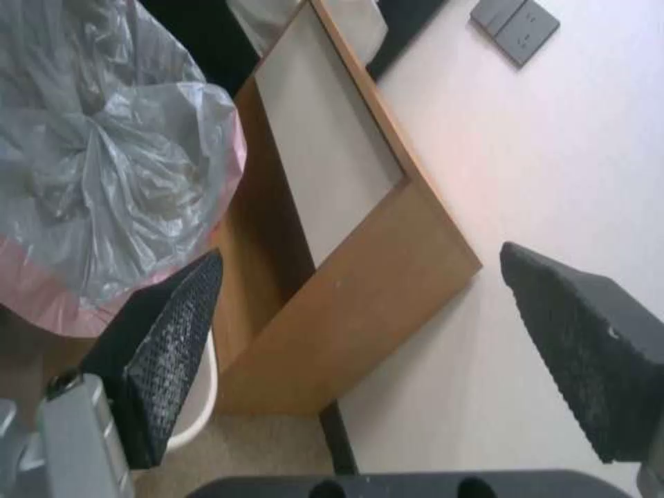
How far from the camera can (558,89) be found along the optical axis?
626mm

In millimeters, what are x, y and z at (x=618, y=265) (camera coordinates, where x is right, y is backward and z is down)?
(431, -498, 21)

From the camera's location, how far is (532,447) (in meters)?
0.518

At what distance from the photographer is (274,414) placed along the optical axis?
2.201ft

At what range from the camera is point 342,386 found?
28.51 inches

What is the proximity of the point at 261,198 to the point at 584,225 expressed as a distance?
68.1cm

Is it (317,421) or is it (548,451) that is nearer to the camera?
(548,451)

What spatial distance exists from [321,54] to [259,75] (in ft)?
0.521

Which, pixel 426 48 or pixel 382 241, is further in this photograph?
pixel 426 48

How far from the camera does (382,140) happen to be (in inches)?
17.13

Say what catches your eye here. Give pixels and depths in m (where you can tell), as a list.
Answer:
- bag (103, 172)
- table (366, 290): 0.517 m

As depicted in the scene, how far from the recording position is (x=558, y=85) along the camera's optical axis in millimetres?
629

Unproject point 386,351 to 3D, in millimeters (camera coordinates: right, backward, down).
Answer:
(111, -689, 161)

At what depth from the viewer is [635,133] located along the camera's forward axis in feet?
1.755

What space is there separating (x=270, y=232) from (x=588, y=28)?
742 mm

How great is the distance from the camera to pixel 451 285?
0.616m

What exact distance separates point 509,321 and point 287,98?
1.580ft

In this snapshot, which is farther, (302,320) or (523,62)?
(523,62)
